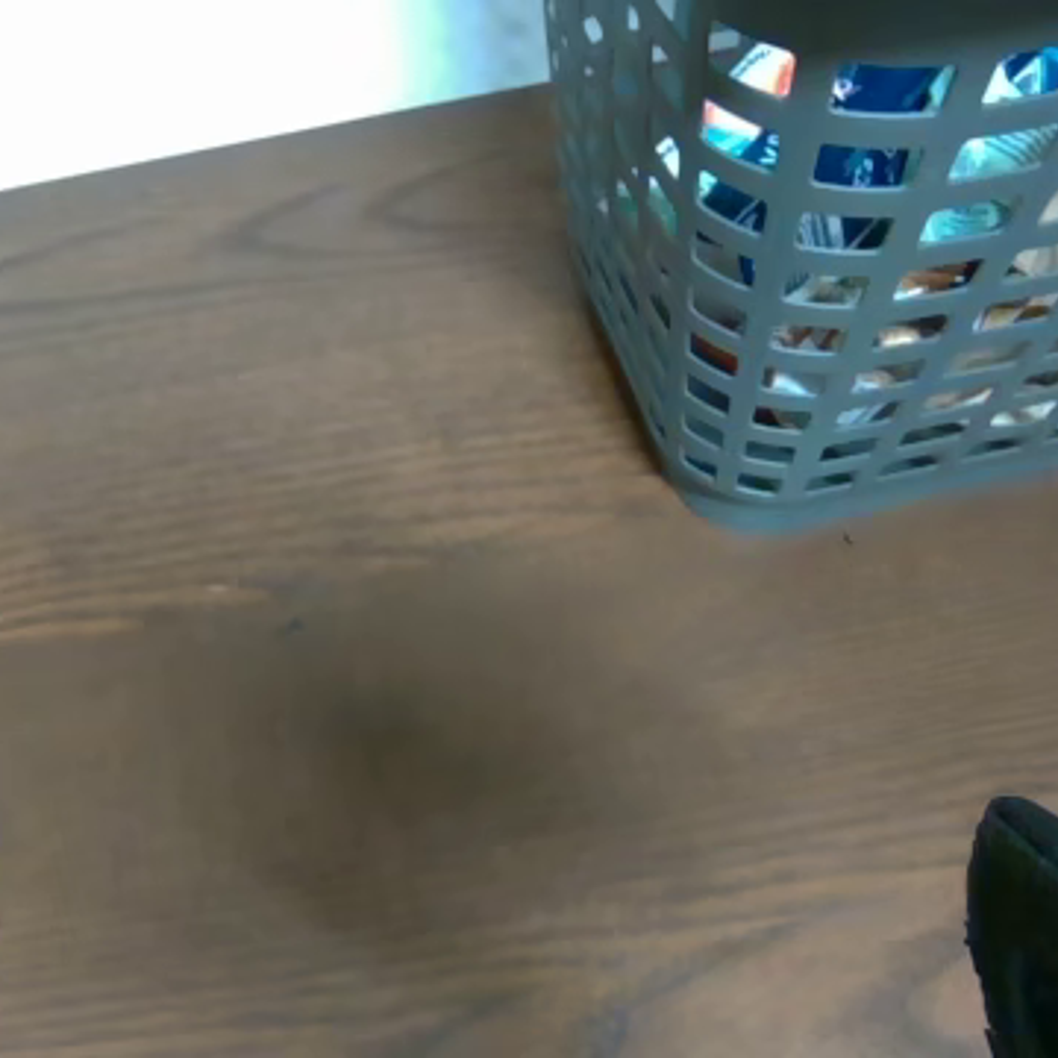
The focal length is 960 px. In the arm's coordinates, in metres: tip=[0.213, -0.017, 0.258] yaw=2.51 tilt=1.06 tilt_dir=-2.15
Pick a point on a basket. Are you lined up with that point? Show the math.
Basket: at (965, 224)
Where the gripper would land if lowered vertically: below the picture
Error right in the picture ≈ 0.144 m
Error up in the picture ≈ 0.202 m
Picture right, in the arm's axes = (cos(yaw), sin(yaw)) = (cos(2.51), sin(2.51)) = (-0.807, 0.590)
Picture up, in the arm's axes = (-sin(yaw), cos(yaw)) = (-0.590, -0.807)
Move = error right × picture right + error up × picture up = 0.144 × (-0.807, 0.590) + 0.202 × (-0.590, -0.807) = (-0.235, -0.078) m
New position = tip + move = (0.213, -0.017) + (-0.235, -0.078) = (-0.022, -0.095) m
Length of the move = √((-0.235)² + (-0.078)²) = 0.248 m
Lined up (within 0.02 m)? 0.248 ≥ 0.02, so no
